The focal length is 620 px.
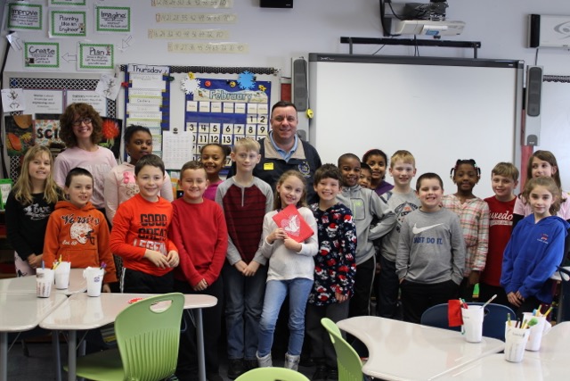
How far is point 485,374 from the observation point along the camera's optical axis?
215cm

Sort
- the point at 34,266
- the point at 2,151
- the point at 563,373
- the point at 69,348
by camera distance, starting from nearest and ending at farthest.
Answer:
the point at 563,373
the point at 69,348
the point at 34,266
the point at 2,151

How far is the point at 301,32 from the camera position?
545cm

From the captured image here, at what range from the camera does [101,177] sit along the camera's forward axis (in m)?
4.22

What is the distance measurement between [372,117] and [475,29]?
1.27 m

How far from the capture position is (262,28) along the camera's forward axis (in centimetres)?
541

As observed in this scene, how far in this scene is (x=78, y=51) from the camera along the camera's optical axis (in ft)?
17.3

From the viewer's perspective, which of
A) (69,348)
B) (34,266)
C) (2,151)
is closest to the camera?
(69,348)

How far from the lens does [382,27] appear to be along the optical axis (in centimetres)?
552

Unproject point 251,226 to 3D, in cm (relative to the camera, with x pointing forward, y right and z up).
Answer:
(381, -21, -22)

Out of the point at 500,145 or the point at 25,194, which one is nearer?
the point at 25,194

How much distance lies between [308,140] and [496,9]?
84.0 inches

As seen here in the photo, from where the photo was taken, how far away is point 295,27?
5.45 meters

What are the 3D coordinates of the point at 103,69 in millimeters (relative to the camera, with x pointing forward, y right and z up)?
(5289, -1548, 1035)

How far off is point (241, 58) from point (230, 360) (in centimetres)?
272

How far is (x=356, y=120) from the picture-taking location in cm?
548

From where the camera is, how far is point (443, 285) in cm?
374

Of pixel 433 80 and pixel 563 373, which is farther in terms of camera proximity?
pixel 433 80

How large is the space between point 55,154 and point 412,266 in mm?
3025

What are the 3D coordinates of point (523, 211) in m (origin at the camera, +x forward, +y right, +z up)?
(3.84, 1.48, -0.13)

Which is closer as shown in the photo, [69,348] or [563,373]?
[563,373]

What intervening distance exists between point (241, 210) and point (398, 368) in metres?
1.80

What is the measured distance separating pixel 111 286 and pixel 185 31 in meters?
2.41
